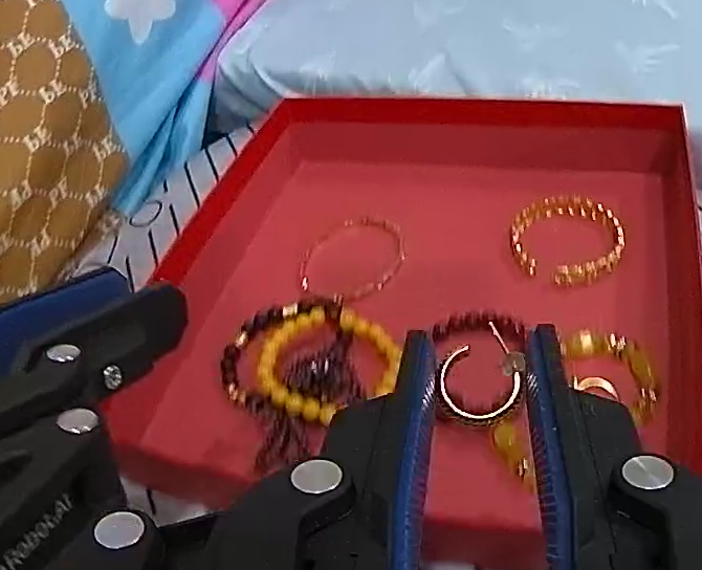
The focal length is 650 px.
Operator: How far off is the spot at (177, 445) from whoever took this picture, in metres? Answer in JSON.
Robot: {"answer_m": 0.290}
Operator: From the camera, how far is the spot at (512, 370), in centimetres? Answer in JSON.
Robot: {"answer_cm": 27.5}
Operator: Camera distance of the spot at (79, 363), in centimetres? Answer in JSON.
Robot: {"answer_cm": 12.1}
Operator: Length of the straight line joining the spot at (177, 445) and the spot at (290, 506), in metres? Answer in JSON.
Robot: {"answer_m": 0.232}
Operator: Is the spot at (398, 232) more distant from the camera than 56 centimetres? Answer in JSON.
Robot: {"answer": false}
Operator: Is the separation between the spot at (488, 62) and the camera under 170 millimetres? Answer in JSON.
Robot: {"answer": false}
